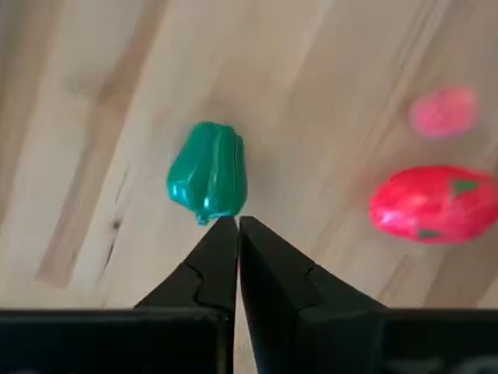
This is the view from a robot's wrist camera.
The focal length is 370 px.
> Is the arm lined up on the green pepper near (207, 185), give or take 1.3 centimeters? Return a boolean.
False
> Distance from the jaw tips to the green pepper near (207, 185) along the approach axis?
Counting only the direction the gripper points, the green pepper near (207, 185) is ahead of the jaw tips by 9.4 centimeters.
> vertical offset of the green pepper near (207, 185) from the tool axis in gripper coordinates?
In gripper coordinates, the vertical correction needed to align with the green pepper near (207, 185) is 2.2 centimeters down.
